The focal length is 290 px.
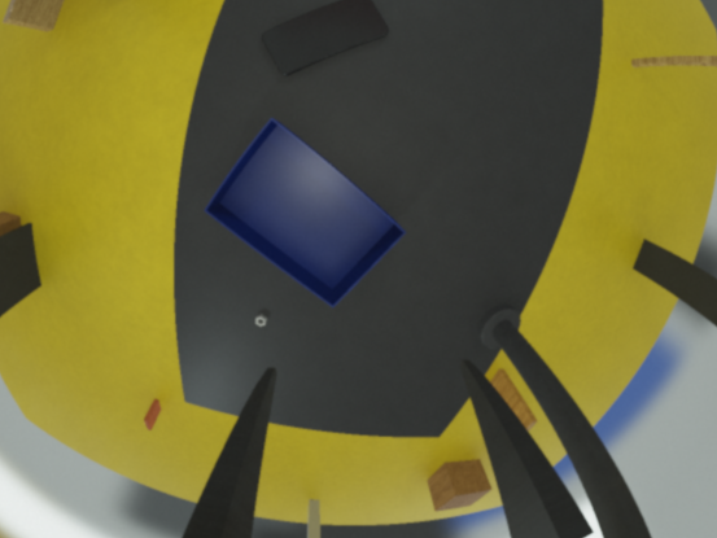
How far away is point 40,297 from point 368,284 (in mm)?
2713

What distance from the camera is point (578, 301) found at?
174.3 centimetres

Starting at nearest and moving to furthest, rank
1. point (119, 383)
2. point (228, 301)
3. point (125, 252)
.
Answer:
point (228, 301) < point (125, 252) < point (119, 383)

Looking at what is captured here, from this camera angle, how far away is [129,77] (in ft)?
2.96

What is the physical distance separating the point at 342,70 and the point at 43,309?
9.288 ft

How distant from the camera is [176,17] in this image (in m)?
0.82

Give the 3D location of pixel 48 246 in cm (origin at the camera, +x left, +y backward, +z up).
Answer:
(215.1, -115.9, 16.5)

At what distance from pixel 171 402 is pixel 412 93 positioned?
246.5 cm

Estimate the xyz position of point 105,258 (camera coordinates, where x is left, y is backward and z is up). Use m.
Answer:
(1.526, -1.268, 0.069)

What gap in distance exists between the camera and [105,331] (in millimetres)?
1461

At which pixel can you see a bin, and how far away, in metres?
[304,214], 0.390 metres

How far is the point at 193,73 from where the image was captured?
976mm

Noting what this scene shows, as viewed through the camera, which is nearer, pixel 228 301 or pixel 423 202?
pixel 423 202

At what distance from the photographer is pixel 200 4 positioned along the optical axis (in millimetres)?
818

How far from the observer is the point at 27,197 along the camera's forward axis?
99.0cm

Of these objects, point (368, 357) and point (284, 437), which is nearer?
point (368, 357)

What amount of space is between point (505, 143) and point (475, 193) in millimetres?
97

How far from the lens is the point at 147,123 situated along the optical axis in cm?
103.1
